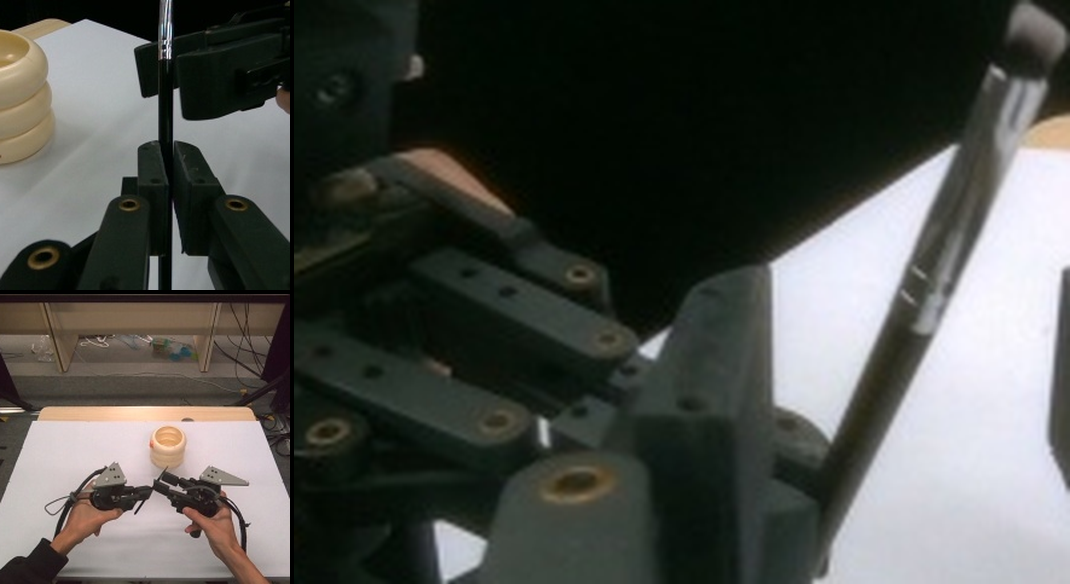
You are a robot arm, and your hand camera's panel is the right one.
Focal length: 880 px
Q1. Tell me by how much the point at (621, 122) is farther from the camera than the point at (541, 385).
A. 107.6 cm
B. 229.6 cm
C. 335.4 cm
D. 157.2 cm
A1. A

Q2. camera to the brush located at (951, 235) distance pls
A. 2.1 cm
B. 4.2 cm
C. 8.6 cm
D. 17.5 cm
A2. C

Q3. From this vantage point, how far off is the point at (564, 316)?
A. 31.4 cm
B. 8.2 cm
C. 16.0 cm
D. 4.2 cm
A3. C

Q4. Let me know the depth of the point at (726, 348).
A. 37.1 cm
B. 17.4 cm
C. 8.2 cm
A4. C

Q5. How far does the camera sit from the point at (717, 393)?
A. 7.4 cm
B. 11.7 cm
A5. A

Q6. What's the 3D distance the point at (541, 385) to the brush located at (951, 235)?
A. 6.1 cm
B. 9.6 cm
A6. B

Q7. Give me the depth of the point at (501, 433).
A. 4.5 cm
B. 12.8 cm
C. 7.6 cm
A7. B

Q8. How far away from the viewer does the point at (665, 102) sit?
A. 82.8 cm
B. 126.0 cm
A8. B

